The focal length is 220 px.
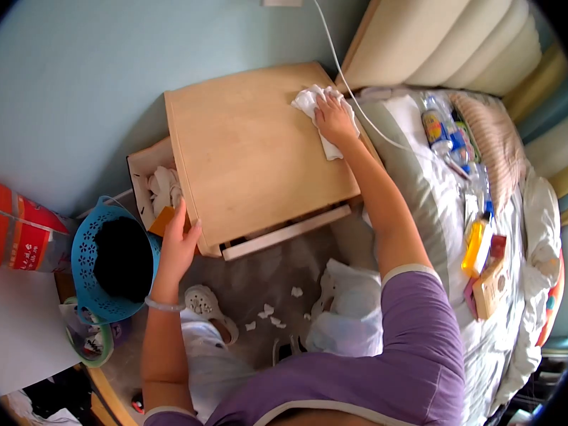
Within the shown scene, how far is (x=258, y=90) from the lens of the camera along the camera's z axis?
444 mm

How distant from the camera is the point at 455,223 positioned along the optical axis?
1.336ft

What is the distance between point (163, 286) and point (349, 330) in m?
0.365

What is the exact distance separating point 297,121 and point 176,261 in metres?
0.359

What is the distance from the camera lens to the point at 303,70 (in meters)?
0.485

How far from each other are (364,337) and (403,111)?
524 mm

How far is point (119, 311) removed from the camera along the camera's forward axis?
0.503 metres

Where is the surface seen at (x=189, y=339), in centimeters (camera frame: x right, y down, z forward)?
(-18.2, 25.2, 34.9)

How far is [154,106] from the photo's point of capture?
1.442 ft

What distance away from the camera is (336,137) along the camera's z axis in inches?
16.25

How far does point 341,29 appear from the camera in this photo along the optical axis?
0.392 meters

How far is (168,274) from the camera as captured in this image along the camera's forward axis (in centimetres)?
28.1

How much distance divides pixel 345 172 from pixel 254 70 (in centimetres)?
33.4

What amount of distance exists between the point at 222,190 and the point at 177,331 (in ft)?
0.847

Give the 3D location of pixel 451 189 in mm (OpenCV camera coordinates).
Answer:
(428, -58, 431)

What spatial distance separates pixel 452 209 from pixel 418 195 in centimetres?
11.8

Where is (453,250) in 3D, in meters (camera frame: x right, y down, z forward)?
(0.405, 0.090, 0.398)

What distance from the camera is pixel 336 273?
53.6cm
